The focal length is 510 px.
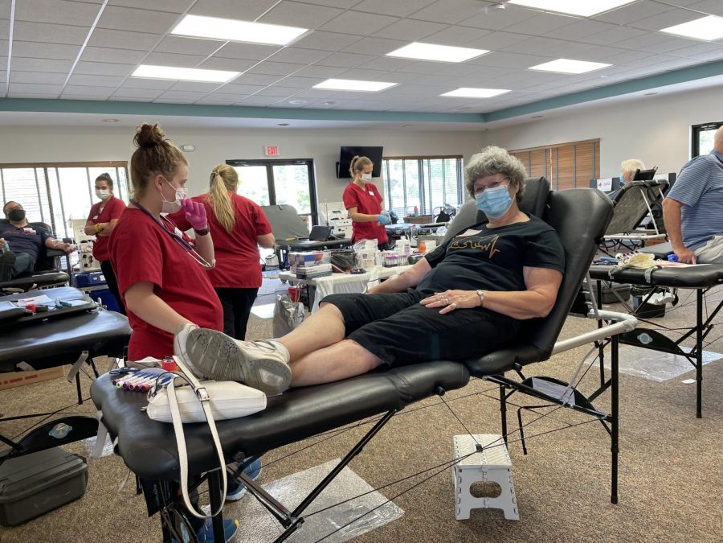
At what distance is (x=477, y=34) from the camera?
16.2 feet

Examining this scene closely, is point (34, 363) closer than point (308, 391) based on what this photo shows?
No

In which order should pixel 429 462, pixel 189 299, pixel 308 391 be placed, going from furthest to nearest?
pixel 429 462, pixel 189 299, pixel 308 391

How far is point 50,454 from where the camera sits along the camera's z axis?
199 centimetres

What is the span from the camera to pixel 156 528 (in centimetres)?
170

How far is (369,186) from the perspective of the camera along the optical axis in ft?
13.9

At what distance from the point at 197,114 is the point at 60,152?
2134mm

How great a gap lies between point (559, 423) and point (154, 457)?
6.21 feet

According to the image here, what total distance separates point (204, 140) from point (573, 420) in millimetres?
7821

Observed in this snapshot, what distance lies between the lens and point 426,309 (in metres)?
1.51

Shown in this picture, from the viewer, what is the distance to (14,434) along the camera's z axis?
2.49 metres

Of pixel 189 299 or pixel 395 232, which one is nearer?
pixel 189 299

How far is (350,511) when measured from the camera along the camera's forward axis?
5.74 ft

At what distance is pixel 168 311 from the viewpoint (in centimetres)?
130

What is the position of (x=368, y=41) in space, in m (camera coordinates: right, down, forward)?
(0.07, -2.19, 4.92)

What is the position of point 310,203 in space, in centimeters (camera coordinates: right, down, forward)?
(-100, -132, 1009)

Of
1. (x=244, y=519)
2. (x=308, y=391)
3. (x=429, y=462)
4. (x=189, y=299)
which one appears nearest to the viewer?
(x=308, y=391)

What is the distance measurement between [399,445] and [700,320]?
1429mm

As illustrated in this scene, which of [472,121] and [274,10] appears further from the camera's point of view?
[472,121]

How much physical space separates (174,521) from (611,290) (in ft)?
11.0

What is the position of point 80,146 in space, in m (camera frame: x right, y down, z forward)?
(-4.19, -1.86, 7.69)

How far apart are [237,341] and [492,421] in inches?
63.4

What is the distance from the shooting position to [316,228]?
6.89 metres
